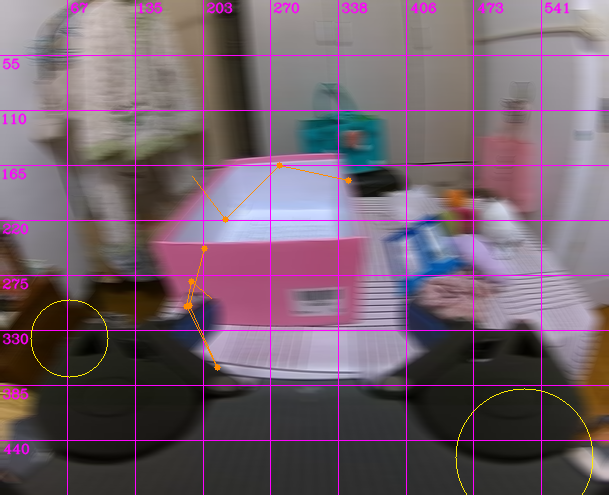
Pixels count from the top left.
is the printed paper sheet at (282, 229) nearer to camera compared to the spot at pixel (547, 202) Yes.
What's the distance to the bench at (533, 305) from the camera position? About 276 millimeters.
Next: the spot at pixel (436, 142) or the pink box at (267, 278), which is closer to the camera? The pink box at (267, 278).
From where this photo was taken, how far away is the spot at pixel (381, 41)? About 954 millimeters.
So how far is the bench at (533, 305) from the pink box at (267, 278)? About 339 millimeters.
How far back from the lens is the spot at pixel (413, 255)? About 355 millimeters.
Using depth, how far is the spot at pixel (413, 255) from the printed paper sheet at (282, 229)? About 225 millimeters.
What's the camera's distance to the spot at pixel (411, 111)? About 1119 millimeters.
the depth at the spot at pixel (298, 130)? About 1123 millimeters.
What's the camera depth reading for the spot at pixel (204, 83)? About 1074 millimeters.
